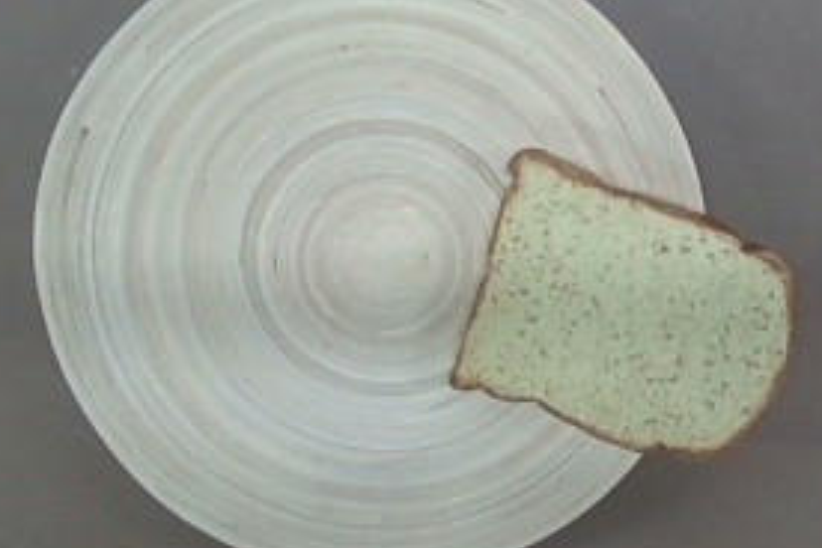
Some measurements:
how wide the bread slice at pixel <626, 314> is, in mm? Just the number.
139
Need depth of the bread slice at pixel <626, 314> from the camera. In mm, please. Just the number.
516
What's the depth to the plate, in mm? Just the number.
533
